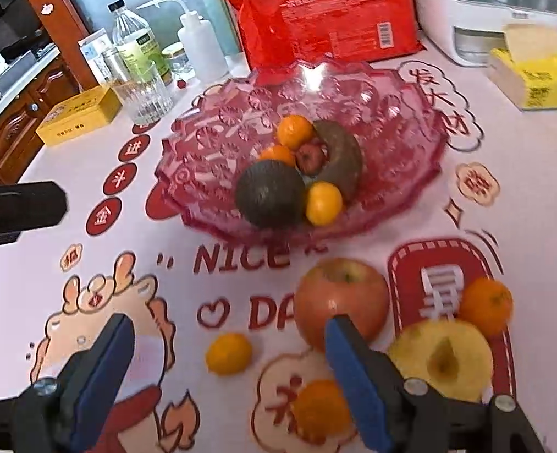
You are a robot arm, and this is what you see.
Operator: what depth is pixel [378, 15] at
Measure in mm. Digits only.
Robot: 417
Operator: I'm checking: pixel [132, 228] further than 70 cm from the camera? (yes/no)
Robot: no
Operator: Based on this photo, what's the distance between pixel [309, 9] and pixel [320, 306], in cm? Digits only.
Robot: 40.0
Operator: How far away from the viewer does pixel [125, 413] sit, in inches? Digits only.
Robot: 9.1
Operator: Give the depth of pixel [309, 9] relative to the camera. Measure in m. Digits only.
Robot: 0.400
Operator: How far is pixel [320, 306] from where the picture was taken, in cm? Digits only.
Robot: 21.0
